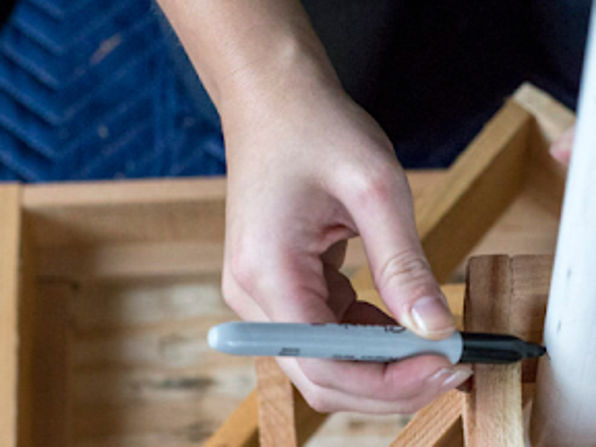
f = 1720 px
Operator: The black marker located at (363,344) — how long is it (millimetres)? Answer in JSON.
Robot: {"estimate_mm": 131}
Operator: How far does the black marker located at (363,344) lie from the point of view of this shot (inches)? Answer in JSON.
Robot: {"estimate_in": 27.1}
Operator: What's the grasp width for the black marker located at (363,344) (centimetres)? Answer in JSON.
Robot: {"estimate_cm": 1.3}
